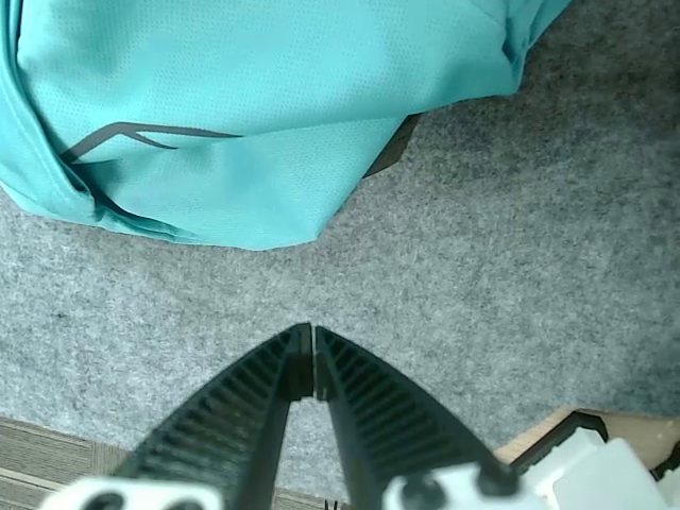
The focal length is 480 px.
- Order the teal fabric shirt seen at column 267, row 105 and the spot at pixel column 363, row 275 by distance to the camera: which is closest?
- The teal fabric shirt seen at column 267, row 105 is closer.
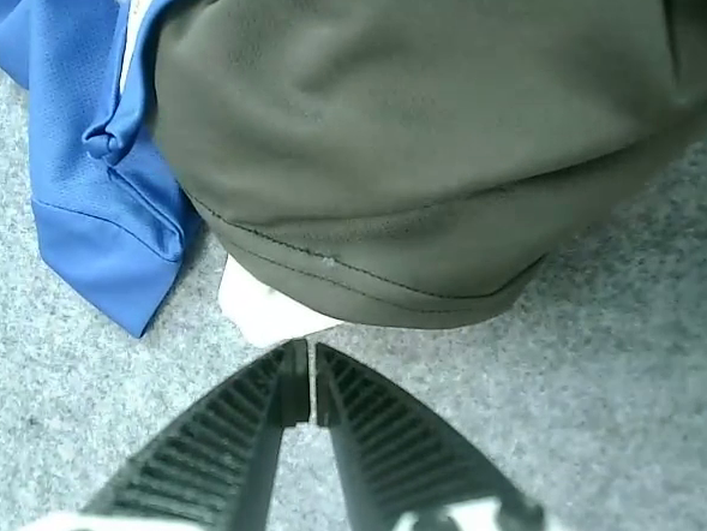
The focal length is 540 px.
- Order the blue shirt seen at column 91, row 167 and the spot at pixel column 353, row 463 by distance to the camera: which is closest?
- The spot at pixel column 353, row 463 is closer.
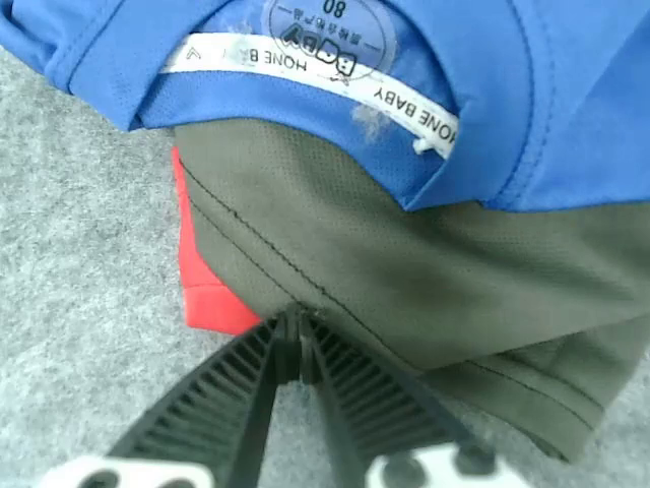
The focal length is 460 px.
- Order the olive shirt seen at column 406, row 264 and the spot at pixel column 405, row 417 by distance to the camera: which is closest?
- The spot at pixel column 405, row 417 is closer.
